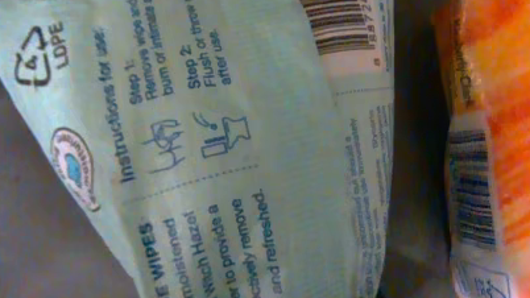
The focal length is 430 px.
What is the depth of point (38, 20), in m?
0.062
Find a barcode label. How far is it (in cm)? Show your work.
Position in the image: (467, 141)
Endpoints: (466, 130), (476, 246)
Apparent span = √((476 - 466)² + (246 - 130)²) = 116 px
Actual span ≈ 2.4 cm
Distance = focal length × actual span / apparent span = 430 × 2.4 / 116 = 8.9 cm
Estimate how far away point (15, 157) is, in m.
0.100
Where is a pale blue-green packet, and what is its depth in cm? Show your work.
Position in the image: (194, 71)
Endpoints: (34, 135), (390, 135)
Apparent span = 390 - 34 = 356 px
Actual span ≈ 5.7 cm
Distance = focal length × actual span / apparent span = 430 × 5.7 / 356 = 6.9 cm
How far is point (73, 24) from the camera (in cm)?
6.2
